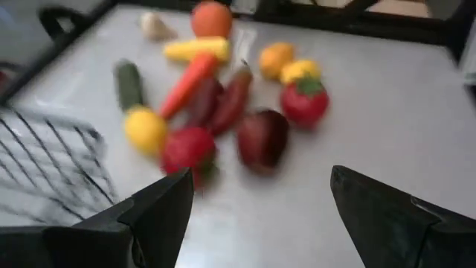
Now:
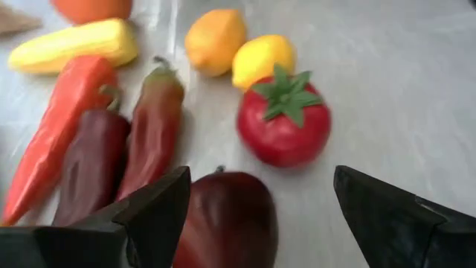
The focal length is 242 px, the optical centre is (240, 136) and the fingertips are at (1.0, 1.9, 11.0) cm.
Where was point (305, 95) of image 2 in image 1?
[317, 87]
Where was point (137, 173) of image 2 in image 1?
[223, 112]
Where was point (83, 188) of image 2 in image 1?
[196, 112]
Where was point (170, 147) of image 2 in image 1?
[242, 104]
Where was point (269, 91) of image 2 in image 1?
[299, 83]
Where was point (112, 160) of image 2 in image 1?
[212, 103]
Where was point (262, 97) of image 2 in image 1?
[296, 84]
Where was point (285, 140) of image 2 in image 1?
[303, 106]
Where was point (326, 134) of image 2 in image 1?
[325, 107]
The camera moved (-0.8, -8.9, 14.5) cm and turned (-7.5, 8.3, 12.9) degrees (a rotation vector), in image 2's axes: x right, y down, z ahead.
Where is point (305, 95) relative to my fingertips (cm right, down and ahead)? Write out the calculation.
Same point in image 1: (317, 87)
Lens distortion: small
With the camera's turn undone = (317, 87) rotated by (7.5, -8.3, -12.9) degrees = (266, 43)
Parallax in y = 43 - 95 = -52 px
Pixels from centre = 43 - 136 = -93 px
Depth = (focal length · move down - pixels from centre · move ahead) / parallax = (242 · (-8.9) - (-93) · 14.5) / (-52) = (-2153.8 - (-1348.5)) / (-52) = -805.3 / (-52) = 15.5 cm
Right of the camera = (x - centre x) · depth / focal length = (305 - 240) · 15.5 / 242 = 4.2 cm
Down from the camera = (y - centre y) · depth / focal length = (95 - 136) · 15.5 / 242 = -2.6 cm
From the fingertips = (right, down, depth) - fingertips = (4.2, -2.6, 15.5) - (1.0, 1.9, 11.0) = (3.2, -4.5, 4.5) cm
Is that point where the fingertips would close? no
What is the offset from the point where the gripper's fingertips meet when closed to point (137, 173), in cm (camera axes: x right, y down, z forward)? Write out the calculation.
Same point in image 1: (223, 112)
Lens distortion: small
With the camera's turn undone = (223, 112) rotated by (7.5, -8.3, -12.9) degrees = (178, 87)
Parallax in y = 87 - 173 = -86 px
Pixels from centre = 87 - 136 = -49 px
Depth = (focal length · move down - pixels from centre · move ahead) / parallax = (242 · (-8.9) - (-49) · 14.5) / (-86) = (-2153.8 - (-710.5)) / (-86) = -1443.3 / (-86) = 16.8 cm
Right of the camera = (x - centre x) · depth / focal length = (137 - 240) · 16.8 / 242 = -7.2 cm
Down from the camera = (y - centre y) · depth / focal length = (173 - 136) · 16.8 / 242 = 2.6 cm
From the fingertips = (right, down, depth) - fingertips = (-7.2, 2.6, 16.8) - (1.0, 1.9, 11.0) = (-8.2, 0.7, 5.8) cm
Is that point where the fingertips would close? no
